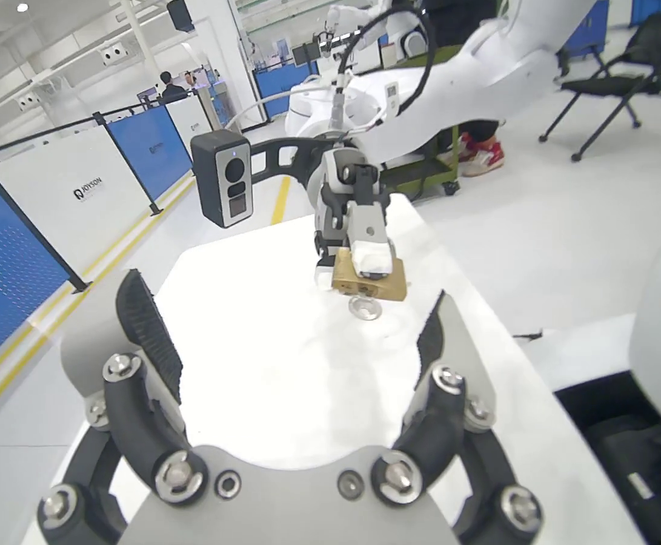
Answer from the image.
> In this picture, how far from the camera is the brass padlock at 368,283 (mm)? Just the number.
172
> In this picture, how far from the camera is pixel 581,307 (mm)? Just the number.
1119
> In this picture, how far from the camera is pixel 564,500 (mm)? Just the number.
222
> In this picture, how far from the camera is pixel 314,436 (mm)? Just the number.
300
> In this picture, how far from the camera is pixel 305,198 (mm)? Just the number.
2591
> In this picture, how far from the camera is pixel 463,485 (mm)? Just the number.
243
